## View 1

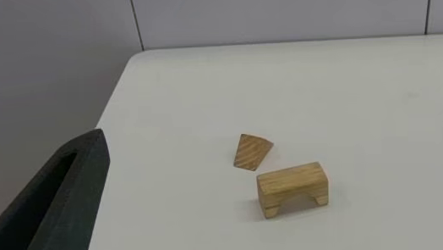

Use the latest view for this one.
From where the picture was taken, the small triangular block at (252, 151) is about 21.6 in away.
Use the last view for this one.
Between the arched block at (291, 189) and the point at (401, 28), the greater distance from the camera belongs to the point at (401, 28).
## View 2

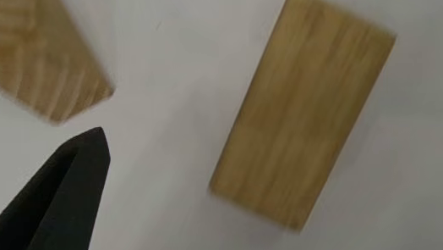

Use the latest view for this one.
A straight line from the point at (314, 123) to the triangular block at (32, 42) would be 3.2 in long.
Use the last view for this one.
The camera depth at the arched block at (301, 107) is 5.5 in.
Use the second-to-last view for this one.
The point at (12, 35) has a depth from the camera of 32.7 in.
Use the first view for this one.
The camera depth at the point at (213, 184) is 21.2 in.
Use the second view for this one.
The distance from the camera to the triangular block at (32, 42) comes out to 6.3 in.
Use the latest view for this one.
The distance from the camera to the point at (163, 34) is 6.9 in.
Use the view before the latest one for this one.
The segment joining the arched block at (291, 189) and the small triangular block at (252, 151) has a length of 3.5 in.
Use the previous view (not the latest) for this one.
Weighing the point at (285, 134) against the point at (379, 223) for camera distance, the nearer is the point at (379, 223).
